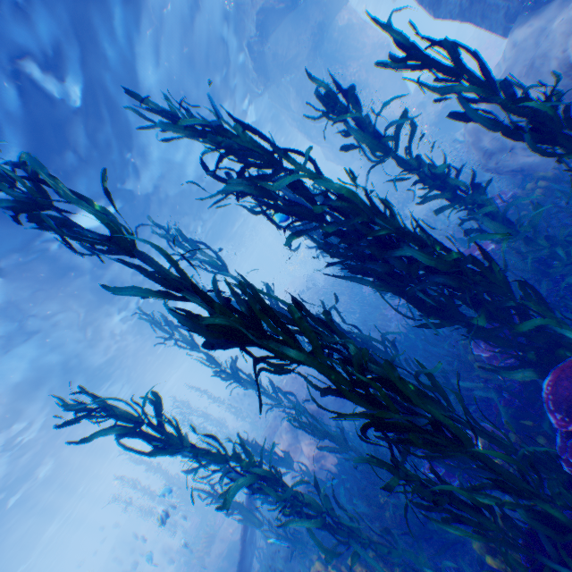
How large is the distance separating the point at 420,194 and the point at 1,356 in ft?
72.4

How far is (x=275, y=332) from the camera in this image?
261 cm

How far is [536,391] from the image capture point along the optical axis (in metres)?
4.64

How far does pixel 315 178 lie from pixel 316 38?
16.7m

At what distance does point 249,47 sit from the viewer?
13.0 meters

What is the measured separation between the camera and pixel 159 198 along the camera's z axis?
14.9 metres

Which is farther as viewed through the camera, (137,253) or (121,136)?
(121,136)

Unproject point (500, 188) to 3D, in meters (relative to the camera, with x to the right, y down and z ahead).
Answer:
(7.78, -3.56, 10.40)

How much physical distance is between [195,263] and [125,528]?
4232 cm

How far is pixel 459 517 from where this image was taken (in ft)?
9.00

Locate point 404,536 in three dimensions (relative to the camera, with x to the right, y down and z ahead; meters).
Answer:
(2.18, 4.61, 5.26)

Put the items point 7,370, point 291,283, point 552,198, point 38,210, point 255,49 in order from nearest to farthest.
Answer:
point 38,210, point 552,198, point 7,370, point 255,49, point 291,283

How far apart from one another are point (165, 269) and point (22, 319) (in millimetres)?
11967

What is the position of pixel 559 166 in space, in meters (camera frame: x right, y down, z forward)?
(6.11, -2.67, 6.40)

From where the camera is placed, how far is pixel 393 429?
9.05 ft

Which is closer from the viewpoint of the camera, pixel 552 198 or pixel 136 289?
pixel 136 289

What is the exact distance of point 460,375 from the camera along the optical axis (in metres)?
6.40

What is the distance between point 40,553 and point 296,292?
41232 mm

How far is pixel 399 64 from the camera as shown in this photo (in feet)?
11.9

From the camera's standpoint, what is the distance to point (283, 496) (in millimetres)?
4094

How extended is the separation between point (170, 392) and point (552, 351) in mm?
64491

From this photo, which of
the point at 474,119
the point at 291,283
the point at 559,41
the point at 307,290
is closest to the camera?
the point at 474,119

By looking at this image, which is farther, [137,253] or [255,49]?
[255,49]
